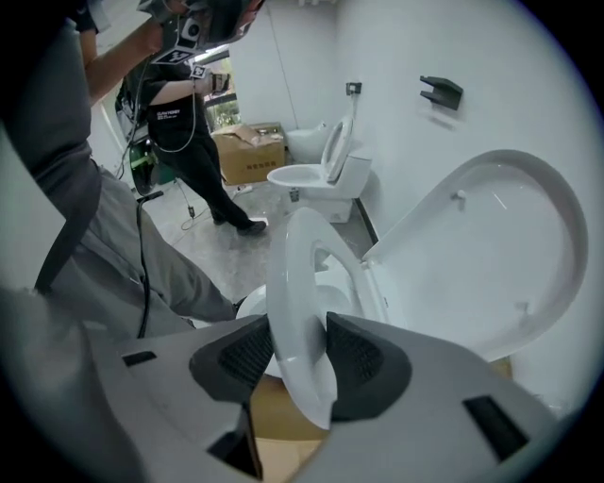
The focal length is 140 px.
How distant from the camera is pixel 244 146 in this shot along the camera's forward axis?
4.268 feet

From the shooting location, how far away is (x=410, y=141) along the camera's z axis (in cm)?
54.5

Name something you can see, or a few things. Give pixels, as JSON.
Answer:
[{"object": "white wall", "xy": [396, 57]}, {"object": "black bracket", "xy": [443, 91]}]

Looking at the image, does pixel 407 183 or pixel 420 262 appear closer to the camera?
pixel 420 262

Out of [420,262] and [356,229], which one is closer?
[420,262]

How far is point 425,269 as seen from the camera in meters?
0.300

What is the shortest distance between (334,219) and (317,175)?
15.47 inches

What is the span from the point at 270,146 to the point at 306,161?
2.138 feet

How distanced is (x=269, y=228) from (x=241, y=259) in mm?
358

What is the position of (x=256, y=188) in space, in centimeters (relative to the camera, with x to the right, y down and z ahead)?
(-54.0, -65.7, 159.1)

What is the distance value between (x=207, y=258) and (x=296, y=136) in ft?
5.863

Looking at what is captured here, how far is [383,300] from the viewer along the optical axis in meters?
0.389

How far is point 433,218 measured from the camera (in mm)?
269

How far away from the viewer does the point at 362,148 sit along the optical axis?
754 millimetres

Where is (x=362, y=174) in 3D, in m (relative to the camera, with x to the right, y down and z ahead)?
(0.396, -0.449, 0.828)

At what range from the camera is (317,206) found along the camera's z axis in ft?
3.593

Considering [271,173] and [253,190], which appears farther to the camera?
[253,190]

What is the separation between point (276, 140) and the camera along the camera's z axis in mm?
1384
